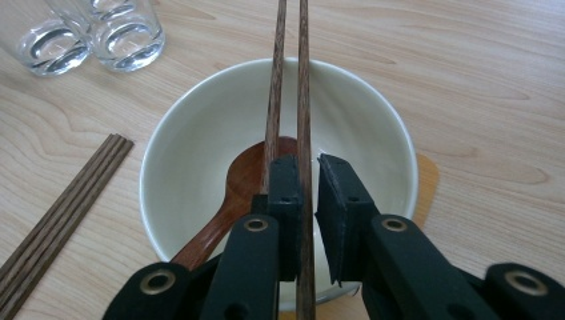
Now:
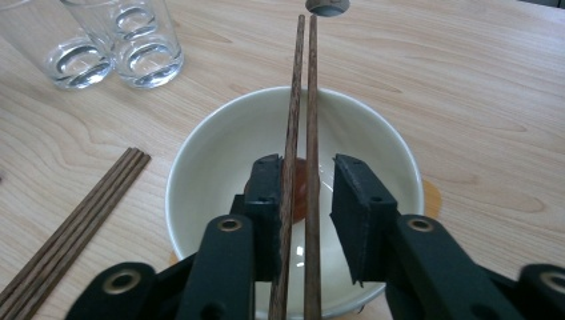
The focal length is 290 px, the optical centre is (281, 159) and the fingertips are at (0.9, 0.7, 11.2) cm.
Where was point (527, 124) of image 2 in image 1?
[529, 91]
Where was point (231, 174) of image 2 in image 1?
[213, 156]
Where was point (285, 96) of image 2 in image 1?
[267, 69]
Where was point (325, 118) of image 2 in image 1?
[315, 92]
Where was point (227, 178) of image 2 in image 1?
[209, 161]
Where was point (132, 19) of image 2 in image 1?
out of view
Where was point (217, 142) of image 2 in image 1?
[196, 122]
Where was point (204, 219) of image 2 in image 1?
[189, 208]
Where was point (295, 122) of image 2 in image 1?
[277, 95]
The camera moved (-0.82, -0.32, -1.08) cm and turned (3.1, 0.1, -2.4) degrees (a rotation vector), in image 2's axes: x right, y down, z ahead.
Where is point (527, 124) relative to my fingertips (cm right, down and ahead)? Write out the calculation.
Same point in image 1: (529, 91)
Lens distortion: small
Corrected for the turn = (529, 91) rotated by (-3.1, -0.1, 2.4) degrees = (528, 118)
Disparity in y = 118 - 124 = -6 px, too small to triangulate
Estimated depth ≈ 22.6 cm
Right of the camera = (x - centre x) × depth / focal length = (527 - 281) × 22.6 / 290 = 19.2 cm
Down from the camera = (y - centre y) × depth / focal length = (124 - 159) × 22.6 / 290 = -2.7 cm
Offset = (right, down, depth) - fingertips = (19.2, -2.7, 22.6) - (0.9, 0.7, 11.2) = (18.3, -3.4, 11.4) cm
Between the fingers? no
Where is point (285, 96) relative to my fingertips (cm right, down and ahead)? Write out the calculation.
Same point in image 1: (267, 69)
Lens distortion: small
Corrected for the turn = (267, 69) rotated by (-3.1, -0.1, 2.4) degrees = (270, 85)
Disparity in x = 270 - 285 = -15 px
Pixels from centre = 270 - 281 = -11 px
Depth = (focal length × move right - pixels from centre × move ahead) / disparity = (290 × (-0.82) - (-11) × (-1.08)) / (-15) = (-237.8 - 11.88) / (-15) = -249.68 / (-15) = 16.6 cm
Right of the camera = (x - centre x) × depth / focal length = (285 - 281) × 16.6 / 290 = 0.2 cm
Down from the camera = (y - centre y) × depth / focal length = (96 - 159) × 16.6 / 290 = -3.6 cm
Offset = (right, down, depth) - fingertips = (0.2, -3.6, 16.6) - (0.9, 0.7, 11.2) = (-0.7, -4.3, 5.4) cm
Between the fingers? no
